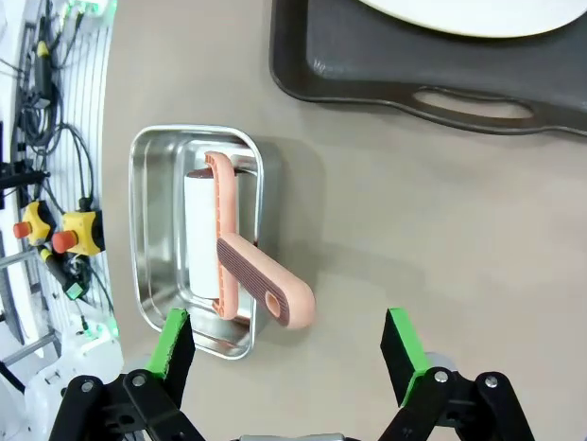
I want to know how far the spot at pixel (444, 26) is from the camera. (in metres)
about 0.18 m

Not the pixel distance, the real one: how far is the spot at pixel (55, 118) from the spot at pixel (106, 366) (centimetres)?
about 54 cm

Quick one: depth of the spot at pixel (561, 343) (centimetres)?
about 21 cm

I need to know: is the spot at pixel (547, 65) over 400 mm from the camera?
no

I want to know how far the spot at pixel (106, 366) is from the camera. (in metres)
about 0.59 m

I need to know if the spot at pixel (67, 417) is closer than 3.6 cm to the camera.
no

